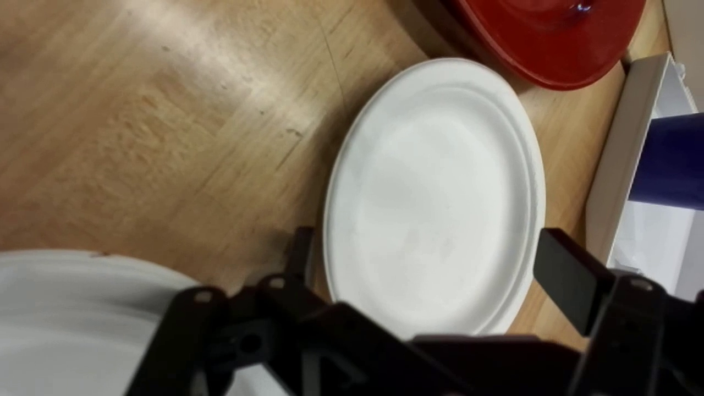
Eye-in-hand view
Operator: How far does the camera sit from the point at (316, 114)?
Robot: around 16.0 centimetres
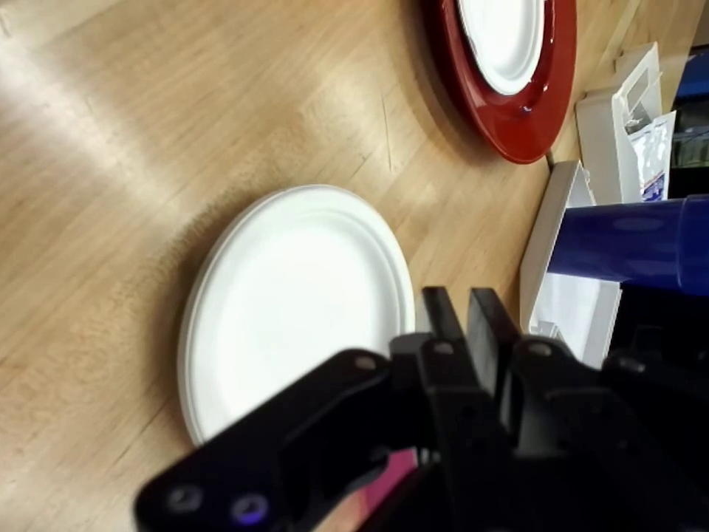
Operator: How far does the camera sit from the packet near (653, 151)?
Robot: around 64.1 centimetres
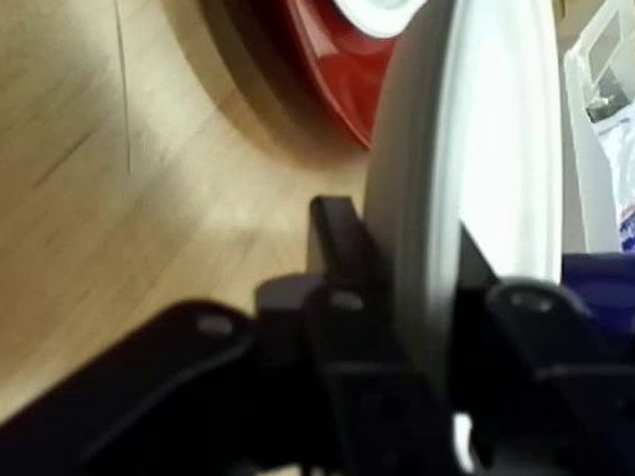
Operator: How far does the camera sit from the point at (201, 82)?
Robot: around 28.6 centimetres
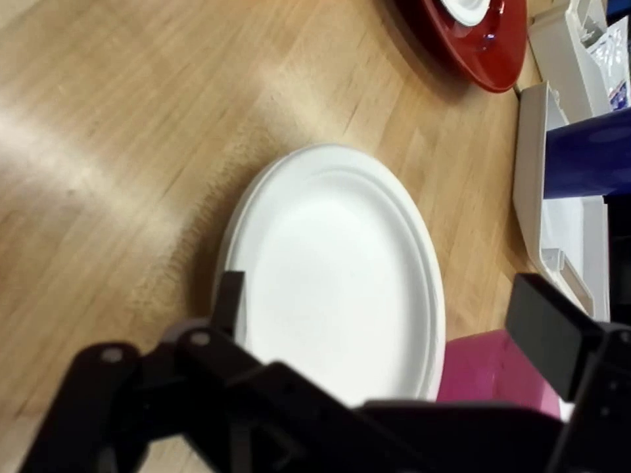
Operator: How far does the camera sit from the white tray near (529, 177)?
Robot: around 44.1 centimetres
